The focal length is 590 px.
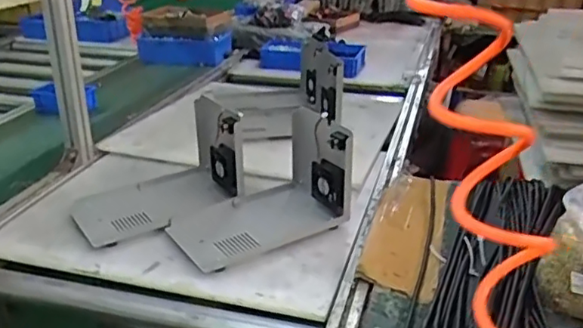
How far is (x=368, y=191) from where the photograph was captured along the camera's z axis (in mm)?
1146

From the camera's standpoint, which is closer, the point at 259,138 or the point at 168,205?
the point at 168,205

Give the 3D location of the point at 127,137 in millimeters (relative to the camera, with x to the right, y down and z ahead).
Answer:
(-371, -61, 1333)

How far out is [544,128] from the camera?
47.08 inches

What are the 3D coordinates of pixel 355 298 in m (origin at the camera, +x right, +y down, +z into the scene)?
(0.090, 0.190, 0.836)

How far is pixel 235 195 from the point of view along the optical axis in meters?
1.06

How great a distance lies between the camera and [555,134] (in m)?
1.20

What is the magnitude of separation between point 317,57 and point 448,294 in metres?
0.78

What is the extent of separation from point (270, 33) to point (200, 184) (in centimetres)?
108.5

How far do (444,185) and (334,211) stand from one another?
25.6 cm

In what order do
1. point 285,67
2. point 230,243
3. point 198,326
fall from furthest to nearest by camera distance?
point 285,67 > point 230,243 > point 198,326

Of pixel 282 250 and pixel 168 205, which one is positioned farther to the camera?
pixel 168 205

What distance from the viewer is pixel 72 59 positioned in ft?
3.71

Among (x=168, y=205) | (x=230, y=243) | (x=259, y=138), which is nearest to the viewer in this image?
(x=230, y=243)

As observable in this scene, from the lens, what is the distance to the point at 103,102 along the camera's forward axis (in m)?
1.52

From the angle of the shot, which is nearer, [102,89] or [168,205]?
[168,205]

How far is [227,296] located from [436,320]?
295mm

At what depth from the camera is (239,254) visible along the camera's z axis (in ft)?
3.02

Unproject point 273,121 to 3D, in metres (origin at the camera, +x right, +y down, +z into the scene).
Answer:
(-0.042, -0.101, 1.404)

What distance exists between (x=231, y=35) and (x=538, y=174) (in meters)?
1.17

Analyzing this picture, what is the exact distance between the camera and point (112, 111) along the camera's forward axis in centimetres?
149.3

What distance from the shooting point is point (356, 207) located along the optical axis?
1096 mm

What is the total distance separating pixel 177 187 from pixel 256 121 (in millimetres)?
320
